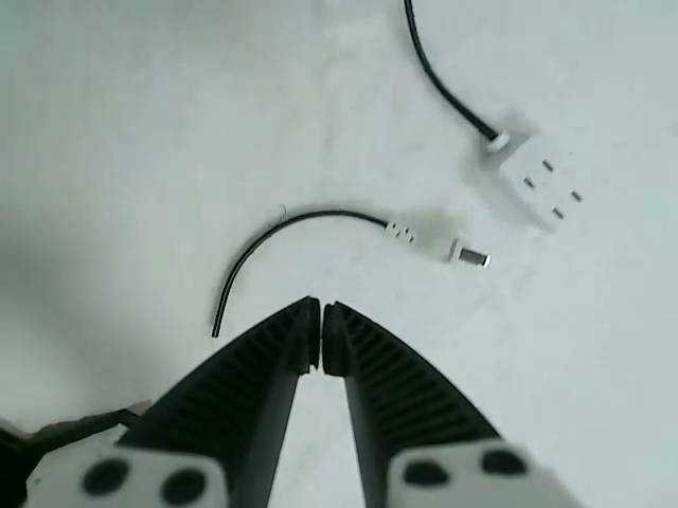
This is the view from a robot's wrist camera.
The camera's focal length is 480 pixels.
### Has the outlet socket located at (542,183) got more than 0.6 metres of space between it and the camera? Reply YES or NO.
NO

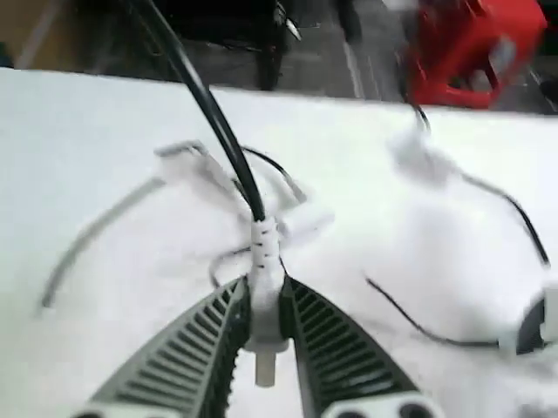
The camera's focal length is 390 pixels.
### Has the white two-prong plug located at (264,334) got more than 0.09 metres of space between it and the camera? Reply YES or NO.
YES

